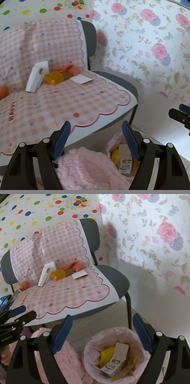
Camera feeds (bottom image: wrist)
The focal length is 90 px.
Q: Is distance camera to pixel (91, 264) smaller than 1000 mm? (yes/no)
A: Yes
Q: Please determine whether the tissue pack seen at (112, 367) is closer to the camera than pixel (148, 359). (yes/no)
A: No
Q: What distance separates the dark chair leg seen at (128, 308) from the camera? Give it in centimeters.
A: 35.7 cm
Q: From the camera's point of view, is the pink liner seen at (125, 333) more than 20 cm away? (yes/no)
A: Yes
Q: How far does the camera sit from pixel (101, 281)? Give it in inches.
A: 14.5 in
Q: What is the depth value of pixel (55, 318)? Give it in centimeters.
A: 26.9 cm
